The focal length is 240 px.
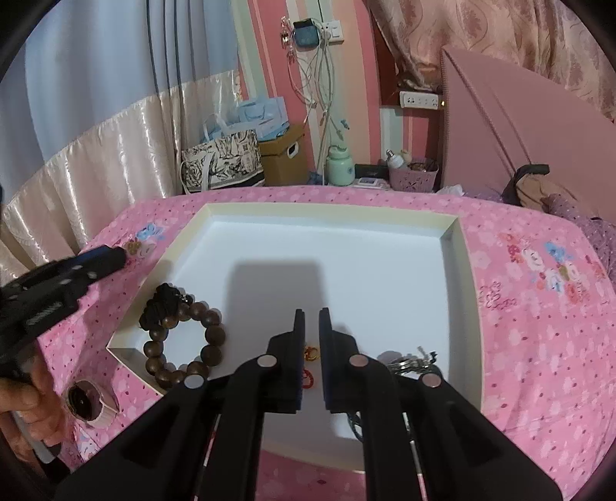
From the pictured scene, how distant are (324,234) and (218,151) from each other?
48.5 cm

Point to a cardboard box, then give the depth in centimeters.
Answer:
(285,158), 77.4 centimeters

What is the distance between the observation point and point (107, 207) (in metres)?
0.429

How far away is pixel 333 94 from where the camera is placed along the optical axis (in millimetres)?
742

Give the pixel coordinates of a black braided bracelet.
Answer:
(164, 305)

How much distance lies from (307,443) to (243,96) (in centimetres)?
109.1

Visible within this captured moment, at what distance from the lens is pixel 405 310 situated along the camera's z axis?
19.2 centimetres

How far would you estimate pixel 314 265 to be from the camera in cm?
24.5

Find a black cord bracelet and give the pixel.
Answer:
[408, 360]

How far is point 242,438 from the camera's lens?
4.5 cm

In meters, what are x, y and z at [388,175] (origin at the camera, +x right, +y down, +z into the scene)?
(0.322, -0.314, 0.884)

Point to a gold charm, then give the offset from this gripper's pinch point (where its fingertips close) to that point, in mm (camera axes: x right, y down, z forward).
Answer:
(311, 353), offset (1, 44, 51)

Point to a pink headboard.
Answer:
(520, 127)

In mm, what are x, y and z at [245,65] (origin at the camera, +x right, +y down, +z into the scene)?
(-254, -757, 712)

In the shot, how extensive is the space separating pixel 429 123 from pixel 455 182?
250 mm

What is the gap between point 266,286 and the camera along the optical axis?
23.5 cm

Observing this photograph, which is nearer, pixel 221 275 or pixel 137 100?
pixel 221 275

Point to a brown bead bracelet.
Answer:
(210, 332)

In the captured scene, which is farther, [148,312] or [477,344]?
[148,312]

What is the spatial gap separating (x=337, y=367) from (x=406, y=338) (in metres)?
0.123

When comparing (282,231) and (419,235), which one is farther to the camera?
(282,231)

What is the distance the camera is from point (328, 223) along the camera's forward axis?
0.276 m

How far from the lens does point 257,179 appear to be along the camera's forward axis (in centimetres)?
68.7
